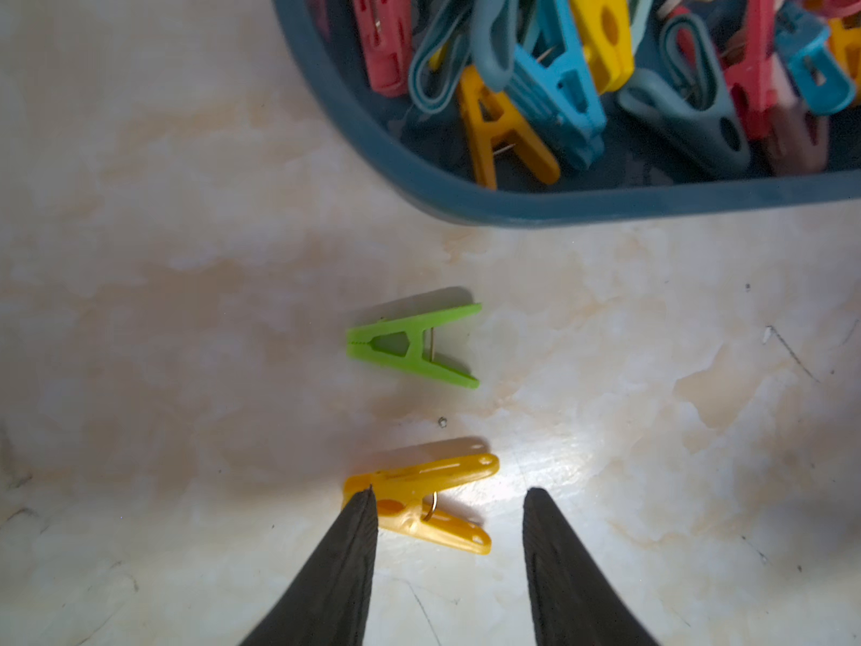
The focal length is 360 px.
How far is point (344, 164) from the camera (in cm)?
12.8
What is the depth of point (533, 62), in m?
0.114
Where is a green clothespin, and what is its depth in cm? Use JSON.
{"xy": [414, 326], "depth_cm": 12.4}
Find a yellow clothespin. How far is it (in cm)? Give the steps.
Pixel: (503, 126)
Endpoints: (471, 156), (521, 116)
Size in the image = sqrt((521 - 471)**2 + (156 - 116)**2) = 64 px
Physical size ~ 2.2 cm
Depth = focal length * physical size / size in the image = 360 * 2.2 / 64 = 12.4 cm
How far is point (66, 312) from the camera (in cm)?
11.7
